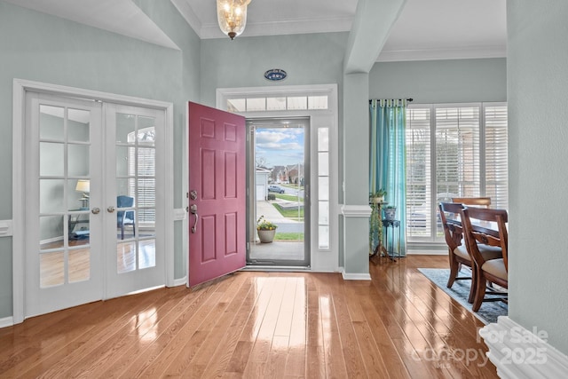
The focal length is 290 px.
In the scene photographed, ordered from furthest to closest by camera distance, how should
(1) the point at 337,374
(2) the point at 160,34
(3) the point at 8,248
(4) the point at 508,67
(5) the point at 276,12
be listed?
(5) the point at 276,12 → (2) the point at 160,34 → (3) the point at 8,248 → (1) the point at 337,374 → (4) the point at 508,67

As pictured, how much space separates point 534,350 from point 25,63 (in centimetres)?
367

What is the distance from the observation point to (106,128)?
9.89 feet

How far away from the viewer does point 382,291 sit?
3.21 metres

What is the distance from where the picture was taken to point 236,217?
12.7ft

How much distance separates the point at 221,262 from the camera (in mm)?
3633

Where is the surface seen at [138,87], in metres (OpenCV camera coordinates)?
(-1.57, -1.10, 3.15)

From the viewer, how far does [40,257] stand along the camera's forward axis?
2.66m

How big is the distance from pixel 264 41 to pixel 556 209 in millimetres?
3862

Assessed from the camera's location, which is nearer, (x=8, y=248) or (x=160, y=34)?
(x=8, y=248)

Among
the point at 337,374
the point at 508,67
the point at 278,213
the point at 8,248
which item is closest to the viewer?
the point at 508,67

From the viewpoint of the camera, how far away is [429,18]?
12.6 ft

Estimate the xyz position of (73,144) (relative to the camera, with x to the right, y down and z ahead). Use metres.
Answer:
(-2.04, -0.44, 2.84)

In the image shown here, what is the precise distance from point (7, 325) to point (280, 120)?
3.46m

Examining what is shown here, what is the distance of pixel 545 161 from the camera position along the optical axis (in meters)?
0.73

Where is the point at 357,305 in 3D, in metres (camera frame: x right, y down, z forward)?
(0.71, 1.12, 2.83)

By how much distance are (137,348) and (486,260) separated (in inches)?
118

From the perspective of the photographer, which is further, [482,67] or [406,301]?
[482,67]

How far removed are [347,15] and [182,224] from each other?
329cm

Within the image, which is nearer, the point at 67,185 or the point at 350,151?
the point at 67,185

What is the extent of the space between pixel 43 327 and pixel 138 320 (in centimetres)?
75

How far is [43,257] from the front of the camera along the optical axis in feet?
8.80

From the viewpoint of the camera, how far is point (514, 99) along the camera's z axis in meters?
0.83
